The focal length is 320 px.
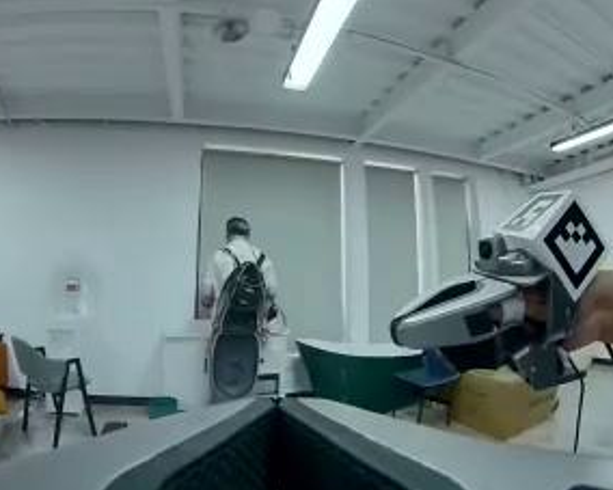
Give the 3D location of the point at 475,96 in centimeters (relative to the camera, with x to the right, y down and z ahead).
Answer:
(174.2, -150.5, 296.4)

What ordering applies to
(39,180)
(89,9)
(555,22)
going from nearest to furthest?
(89,9) < (555,22) < (39,180)

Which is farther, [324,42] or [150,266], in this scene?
[150,266]

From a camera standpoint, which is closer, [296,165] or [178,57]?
[178,57]

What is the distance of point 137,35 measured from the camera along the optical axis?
200.7 centimetres

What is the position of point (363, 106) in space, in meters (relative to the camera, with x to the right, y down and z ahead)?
(0.617, -1.461, 3.276)

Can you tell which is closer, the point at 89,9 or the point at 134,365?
the point at 89,9

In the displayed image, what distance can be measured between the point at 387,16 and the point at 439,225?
281.0cm

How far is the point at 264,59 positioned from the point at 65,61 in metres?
1.733

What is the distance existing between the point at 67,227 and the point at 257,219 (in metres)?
1.958

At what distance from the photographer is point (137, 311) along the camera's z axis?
9.489ft

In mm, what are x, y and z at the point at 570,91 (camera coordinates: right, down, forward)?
(2753, -1556, 2686)

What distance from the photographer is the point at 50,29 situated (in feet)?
5.696

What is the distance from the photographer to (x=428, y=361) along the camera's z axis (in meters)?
2.907

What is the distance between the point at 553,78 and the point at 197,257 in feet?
12.883

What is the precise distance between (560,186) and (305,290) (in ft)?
14.336

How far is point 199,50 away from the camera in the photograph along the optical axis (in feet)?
7.464

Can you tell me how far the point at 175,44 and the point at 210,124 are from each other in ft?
3.907

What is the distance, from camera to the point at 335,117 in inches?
136.40

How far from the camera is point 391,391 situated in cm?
283.6

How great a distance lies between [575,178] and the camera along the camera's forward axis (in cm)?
399.6

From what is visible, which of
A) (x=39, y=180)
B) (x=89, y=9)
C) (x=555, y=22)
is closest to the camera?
(x=89, y=9)

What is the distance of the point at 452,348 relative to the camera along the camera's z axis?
0.256 meters
